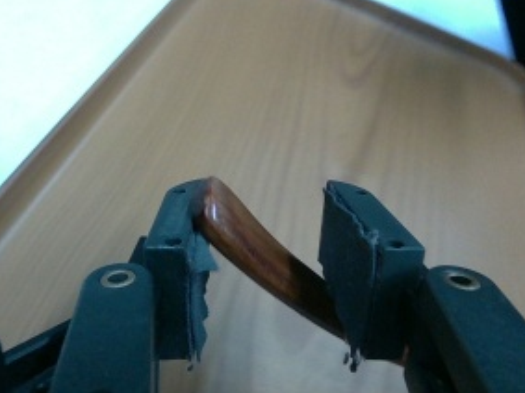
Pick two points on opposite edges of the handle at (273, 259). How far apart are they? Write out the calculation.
Physical span ~ 1.0 cm
Endpoints: (254, 279), (284, 249)
Span in the image = sqrt((284 - 254)**2 + (279 - 249)**2) = 42 px
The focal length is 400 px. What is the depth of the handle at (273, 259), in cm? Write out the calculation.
Distance = focal length * physical span / span in the image = 400 * 1.0 / 42 = 9.5 cm
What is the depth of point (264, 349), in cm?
14.4
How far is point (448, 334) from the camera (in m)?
0.060
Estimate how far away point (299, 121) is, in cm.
22.5
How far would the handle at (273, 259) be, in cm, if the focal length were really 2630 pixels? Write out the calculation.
Distance = focal length * physical span / span in the image = 2630 * 1.0 / 42 = 62.6 cm
